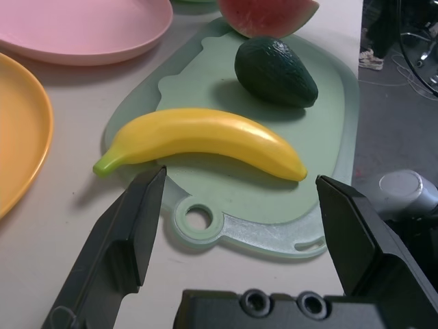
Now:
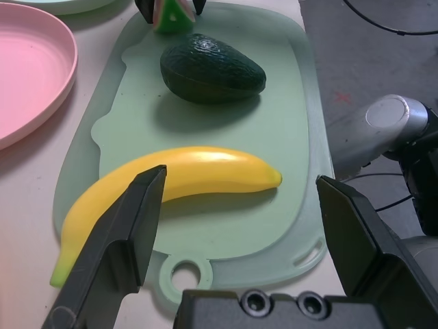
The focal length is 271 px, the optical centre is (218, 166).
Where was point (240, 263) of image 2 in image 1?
[249, 227]
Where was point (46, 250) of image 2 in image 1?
[91, 152]
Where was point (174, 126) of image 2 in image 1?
[226, 105]
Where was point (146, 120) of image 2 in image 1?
[205, 92]
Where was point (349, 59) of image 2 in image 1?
[376, 141]
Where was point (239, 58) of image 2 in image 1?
[303, 70]
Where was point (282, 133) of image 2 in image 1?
[315, 145]
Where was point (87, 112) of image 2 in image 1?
[159, 68]
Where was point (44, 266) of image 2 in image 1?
[84, 163]
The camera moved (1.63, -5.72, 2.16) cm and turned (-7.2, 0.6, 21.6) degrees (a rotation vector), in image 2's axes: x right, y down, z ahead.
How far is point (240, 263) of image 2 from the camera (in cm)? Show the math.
In image 1: (249, 227)
Lens distortion: small
Corrected for the turn = (249, 227) rotated by (7.2, -0.6, -21.6) degrees = (259, 178)
Disparity in y = 178 - 263 = -85 px
Pixels from centre = 178 - 166 = 12 px
Depth = (focal length × move down - pixels from centre × move ahead) / disparity = (271 × (-5.72) - 12 × 2.16) / (-85) = (-1550.12 - 25.92) / (-85) = -1576.04 / (-85) = 18.5 cm
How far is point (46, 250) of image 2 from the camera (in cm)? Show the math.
In image 1: (91, 152)
Lens distortion: small
Corrected for the turn = (91, 152) rotated by (7.2, -0.6, -21.6) degrees = (85, 167)
Disparity in y = 167 - 250 = -83 px
Pixels from centre = 167 - 166 = 1 px
Depth = (focal length × move down - pixels from centre × move ahead) / disparity = (271 × (-5.72) - 1 × 2.16) / (-83) = (-1550.12 - 2.16) / (-83) = -1552.28 / (-83) = 18.7 cm
